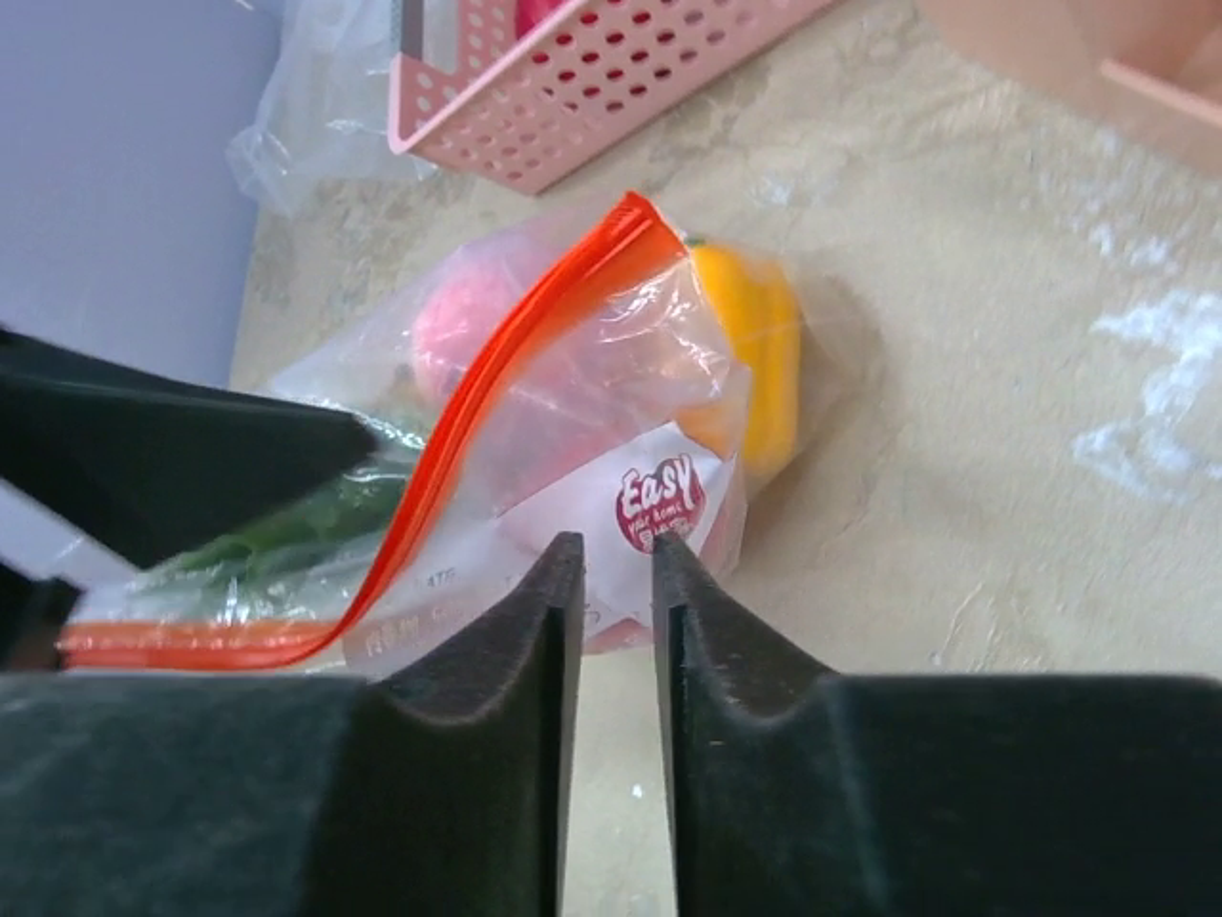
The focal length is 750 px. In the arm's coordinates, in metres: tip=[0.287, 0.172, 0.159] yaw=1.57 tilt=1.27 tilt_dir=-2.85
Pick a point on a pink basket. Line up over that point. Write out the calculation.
Pink basket: pixel (524, 119)
Spot straight below the gripper: (922, 594)
Error right in the image ~ -0.139 m
Error up in the image ~ 0.230 m
Image right, in the arm's axes = (cos(yaw), sin(yaw)) = (cos(1.57), sin(1.57)) = (0.001, 1.000)
Image up, in the arm's axes = (-sin(yaw), cos(yaw)) = (-1.000, 0.001)
Move = error right * image right + error up * image up = -0.139 * (0.001, 1.000) + 0.230 * (-1.000, 0.001) = (-0.230, -0.139) m
Target = tip + move = (0.287, 0.172) + (-0.230, -0.139) = (0.057, 0.033) m
Length of the move = sqrt((-0.230)**2 + (-0.139)**2) = 0.269 m
Already lined up (within 0.02 m)? 0.269 >= 0.02, so no
